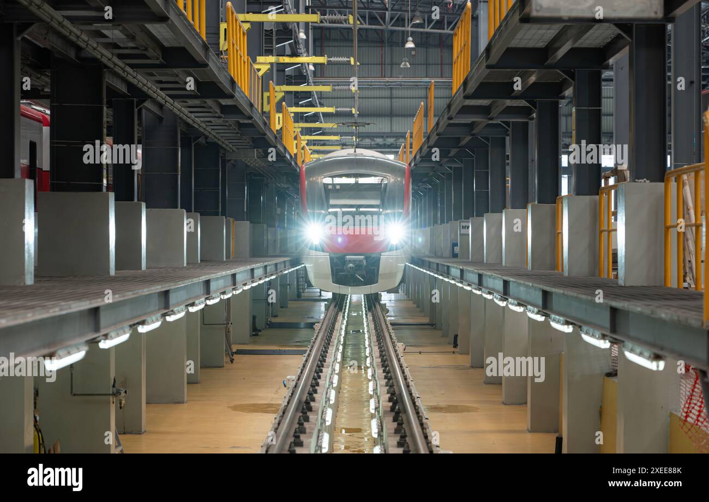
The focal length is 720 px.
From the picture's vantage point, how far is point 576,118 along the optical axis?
972 cm

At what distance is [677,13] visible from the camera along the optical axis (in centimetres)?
704

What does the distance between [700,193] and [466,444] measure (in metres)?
5.27

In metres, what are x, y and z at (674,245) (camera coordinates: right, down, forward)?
(3.26, -0.06, 7.32)

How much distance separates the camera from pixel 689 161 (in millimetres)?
8961

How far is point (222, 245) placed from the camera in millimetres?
16625

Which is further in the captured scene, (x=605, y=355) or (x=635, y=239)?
(x=605, y=355)

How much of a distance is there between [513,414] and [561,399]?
1.87m

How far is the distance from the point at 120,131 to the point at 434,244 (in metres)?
16.2

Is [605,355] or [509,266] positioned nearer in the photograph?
[605,355]

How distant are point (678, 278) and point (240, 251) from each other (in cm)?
1439

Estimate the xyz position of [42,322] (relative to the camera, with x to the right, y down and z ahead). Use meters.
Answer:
(-2.07, 0.48, 4.76)

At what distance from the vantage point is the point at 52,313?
472 cm

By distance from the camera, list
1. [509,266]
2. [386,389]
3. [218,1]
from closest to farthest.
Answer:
1. [386,389]
2. [509,266]
3. [218,1]

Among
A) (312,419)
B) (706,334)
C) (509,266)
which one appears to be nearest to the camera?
(706,334)

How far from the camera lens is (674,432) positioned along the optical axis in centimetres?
701

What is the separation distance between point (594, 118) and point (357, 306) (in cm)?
1940

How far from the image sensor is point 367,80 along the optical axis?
32.5m

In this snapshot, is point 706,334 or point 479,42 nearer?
point 706,334

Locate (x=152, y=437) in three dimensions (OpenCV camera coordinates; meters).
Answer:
(-2.93, 2.70, 10.41)

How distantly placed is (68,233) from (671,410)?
7.04 metres

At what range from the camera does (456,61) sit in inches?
505

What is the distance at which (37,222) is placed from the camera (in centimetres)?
869
